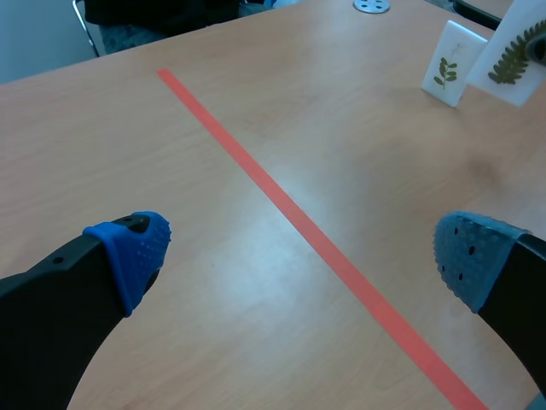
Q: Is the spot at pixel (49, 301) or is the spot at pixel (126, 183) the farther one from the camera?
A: I think the spot at pixel (126, 183).
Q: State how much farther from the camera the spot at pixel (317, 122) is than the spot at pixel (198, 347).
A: Looks like 15.7 cm.
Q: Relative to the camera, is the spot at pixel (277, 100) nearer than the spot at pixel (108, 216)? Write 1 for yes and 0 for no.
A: 0
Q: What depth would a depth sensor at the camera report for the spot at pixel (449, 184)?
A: 37.1 cm, roughly.
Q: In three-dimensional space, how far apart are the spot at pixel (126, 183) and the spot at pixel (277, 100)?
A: About 21.9 cm, straight-line.
